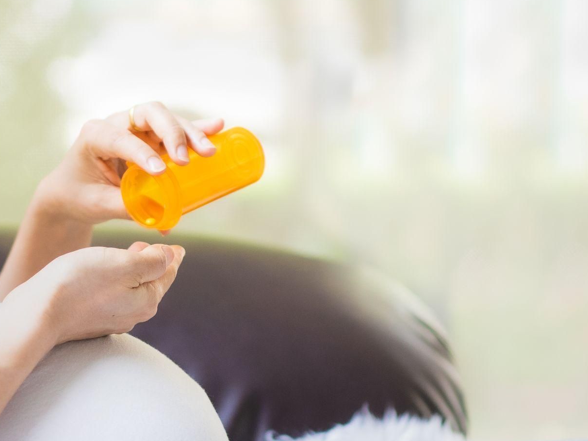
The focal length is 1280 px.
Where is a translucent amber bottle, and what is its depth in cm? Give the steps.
Position in the image: (193, 180)
Endpoints: (127, 209), (260, 149)
Apparent size = √((260 - 127)² + (209 - 149)²) = 146 px
Physical size ≈ 10.5 cm
Distance from the camera = focal length · physical size / apparent size = 1280 · 10.5 / 146 = 92.1 cm
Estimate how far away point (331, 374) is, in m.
1.24
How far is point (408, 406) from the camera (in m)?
1.25
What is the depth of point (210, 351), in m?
1.22
